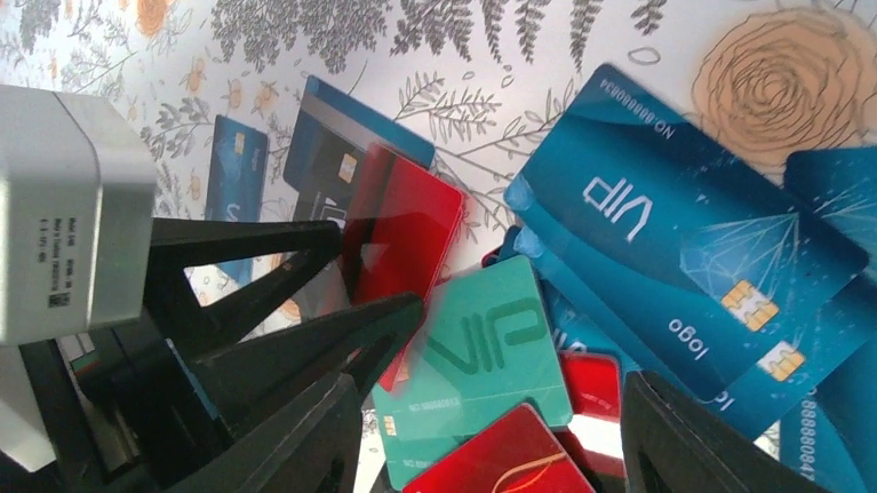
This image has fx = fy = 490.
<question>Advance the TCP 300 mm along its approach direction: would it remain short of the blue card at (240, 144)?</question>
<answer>no</answer>
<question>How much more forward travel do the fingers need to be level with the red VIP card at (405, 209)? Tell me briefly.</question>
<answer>102 mm more.</answer>
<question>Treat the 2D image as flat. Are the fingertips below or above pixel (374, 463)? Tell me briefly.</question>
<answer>The fingertips appear above pixel (374, 463) in the 2D image.</answer>
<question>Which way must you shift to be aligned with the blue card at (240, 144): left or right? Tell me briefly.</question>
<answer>Left, as far as I can tell.</answer>
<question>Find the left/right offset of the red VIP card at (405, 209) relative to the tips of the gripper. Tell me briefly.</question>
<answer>Roughly 36 mm to the left.</answer>
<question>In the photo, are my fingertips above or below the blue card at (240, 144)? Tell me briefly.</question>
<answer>In the photo, the fingertips are below the blue card at (240, 144).</answer>
